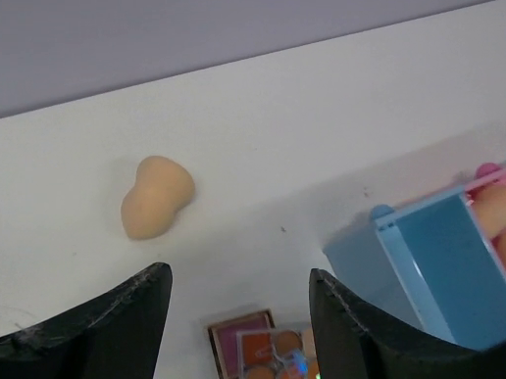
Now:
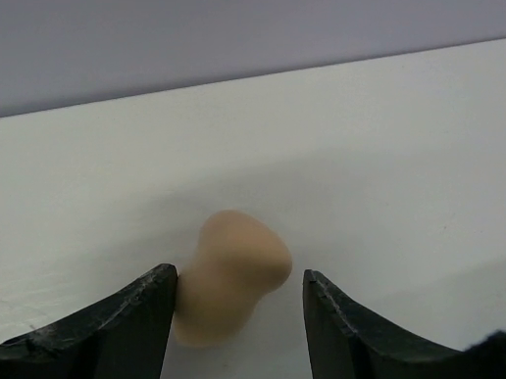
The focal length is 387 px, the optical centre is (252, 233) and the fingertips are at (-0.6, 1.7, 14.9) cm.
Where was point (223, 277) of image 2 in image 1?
[152, 196]
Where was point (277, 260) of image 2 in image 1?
[185, 186]
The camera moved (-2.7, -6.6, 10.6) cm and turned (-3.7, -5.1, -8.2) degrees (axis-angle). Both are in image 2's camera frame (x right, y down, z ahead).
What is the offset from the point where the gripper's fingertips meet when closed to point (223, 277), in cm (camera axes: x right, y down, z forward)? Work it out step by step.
Match in image 1: (152, 196)
Lens distortion: small
With the camera's turn undone = (152, 196) rotated by (3.7, 5.1, 8.2) degrees = (195, 160)
Disparity in y = 160 − 277 = -117 px
Pixels from centre = 160 − 233 = -73 px
Depth = (focal length × move down − pixels from centre × move ahead) ÷ disparity = (387 × (-6.6) − (-73) × 10.6) ÷ (-117) = (-2554.2 − (-773.8)) ÷ (-117) = -1780.4 ÷ (-117) = 15.2 cm
Right of the camera = (x − centre x) × depth ÷ focal length = (223 − 252) × 15.2 ÷ 387 = -1.1 cm
Down from the camera = (y − centre y) × depth ÷ focal length = (277 − 233) × 15.2 ÷ 387 = 1.7 cm
Offset = (right, down, depth) − fingertips = (-1.1, 1.7, 15.2) − (-0.6, 1.7, 14.9) = (-0.5, 0.0, 0.3) cm
If I closed now, would that point be between the fingertips? yes
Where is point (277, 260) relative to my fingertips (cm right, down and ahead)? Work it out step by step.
Match in image 1: (185, 186)
Lens distortion: small
With the camera's turn undone = (185, 186) rotated by (3.7, 5.1, 8.2) degrees = (229, 154)
Disparity in y = 154 − 260 = -106 px
Pixels from centre = 154 − 233 = -79 px
Depth = (focal length × move down − pixels from centre × move ahead) ÷ disparity = (387 × (-6.6) − (-79) × 10.6) ÷ (-106) = (-2554.2 − (-837.4)) ÷ (-106) = -1716.8 ÷ (-106) = 16.2 cm
Right of the camera = (x − centre x) × depth ÷ focal length = (277 − 252) × 16.2 ÷ 387 = 1.0 cm
Down from the camera = (y − centre y) × depth ÷ focal length = (260 − 233) × 16.2 ÷ 387 = 1.1 cm
Offset = (right, down, depth) − fingertips = (1.0, 1.1, 16.2) − (-0.6, 1.7, 14.9) = (1.6, -0.6, 1.3) cm
If I closed now, would that point be between the fingertips? maybe
